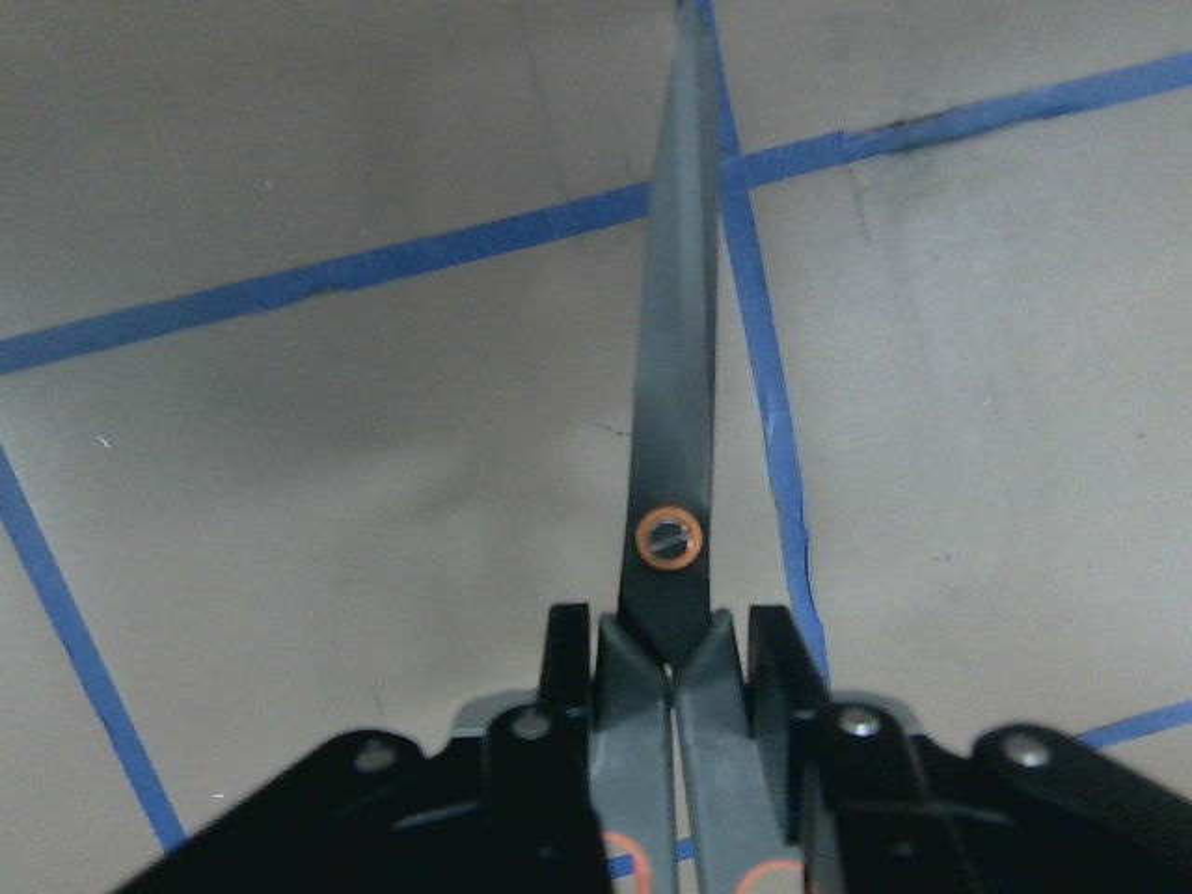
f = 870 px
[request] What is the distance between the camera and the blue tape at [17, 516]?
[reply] Roughly 27.1 centimeters.
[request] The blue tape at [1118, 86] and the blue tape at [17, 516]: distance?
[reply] Roughly 36.8 centimeters.
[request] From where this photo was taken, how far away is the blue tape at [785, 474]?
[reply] Roughly 29.5 centimeters.
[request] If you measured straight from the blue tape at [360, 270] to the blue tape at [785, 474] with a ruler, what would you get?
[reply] Roughly 15.1 centimeters.
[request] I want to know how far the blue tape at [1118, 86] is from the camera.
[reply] Roughly 27.0 centimeters.
